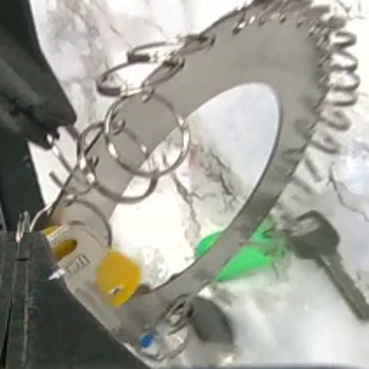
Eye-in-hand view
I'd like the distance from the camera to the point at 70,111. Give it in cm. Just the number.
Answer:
15.7
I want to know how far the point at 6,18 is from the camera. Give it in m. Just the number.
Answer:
0.179
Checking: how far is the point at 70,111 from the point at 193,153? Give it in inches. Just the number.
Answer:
8.5
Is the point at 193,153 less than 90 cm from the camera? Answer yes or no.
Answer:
yes
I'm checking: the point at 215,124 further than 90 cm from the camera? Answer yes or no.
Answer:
no
